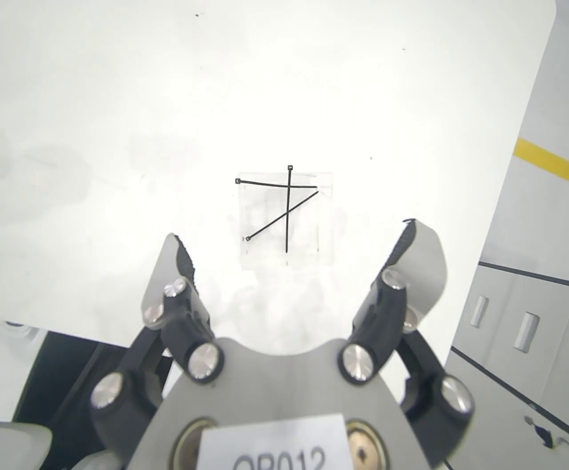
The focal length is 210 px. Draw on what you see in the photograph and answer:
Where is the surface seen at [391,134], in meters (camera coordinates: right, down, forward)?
(0.126, -0.111, 0.241)

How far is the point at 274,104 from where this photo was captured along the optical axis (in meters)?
0.224

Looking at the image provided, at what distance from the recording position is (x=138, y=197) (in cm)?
21.0

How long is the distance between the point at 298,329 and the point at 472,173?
0.291 metres

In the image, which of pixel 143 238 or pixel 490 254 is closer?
pixel 143 238

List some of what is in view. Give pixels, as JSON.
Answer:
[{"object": "clear square sheet", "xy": [325, 249]}]

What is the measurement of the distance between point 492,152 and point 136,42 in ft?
1.427

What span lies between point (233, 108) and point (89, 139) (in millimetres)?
153

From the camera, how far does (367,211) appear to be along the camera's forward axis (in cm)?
24.1

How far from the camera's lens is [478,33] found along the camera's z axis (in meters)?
0.246

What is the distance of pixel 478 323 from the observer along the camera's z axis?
0.759m

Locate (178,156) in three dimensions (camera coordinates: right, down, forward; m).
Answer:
(-0.118, -0.076, 0.214)

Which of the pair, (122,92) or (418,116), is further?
(418,116)

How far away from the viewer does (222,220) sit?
221mm

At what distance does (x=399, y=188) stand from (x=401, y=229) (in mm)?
50

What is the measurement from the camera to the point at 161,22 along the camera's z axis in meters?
0.206

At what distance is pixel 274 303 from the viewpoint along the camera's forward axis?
0.231 meters
